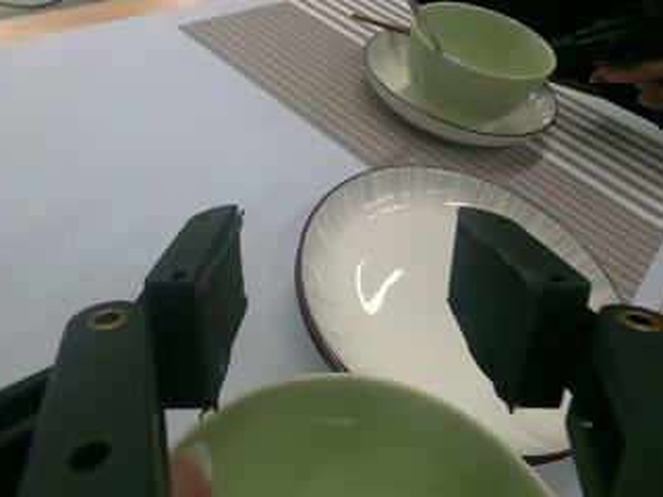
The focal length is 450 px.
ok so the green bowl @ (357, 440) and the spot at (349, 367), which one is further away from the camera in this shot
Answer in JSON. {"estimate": "spot at (349, 367)"}
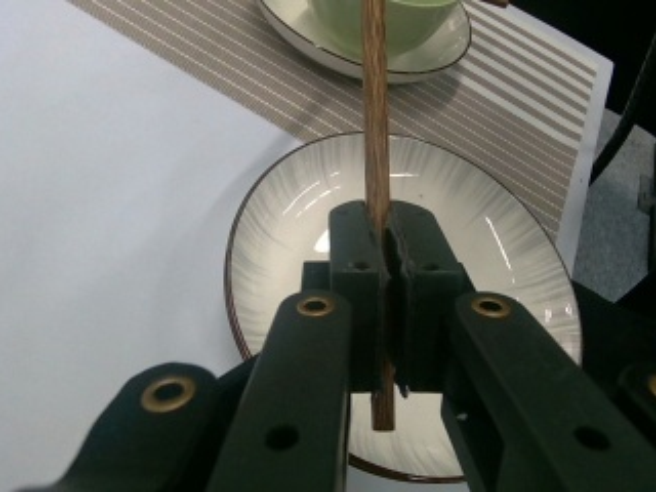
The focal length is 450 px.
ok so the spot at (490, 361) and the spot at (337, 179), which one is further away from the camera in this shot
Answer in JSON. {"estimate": "spot at (337, 179)"}
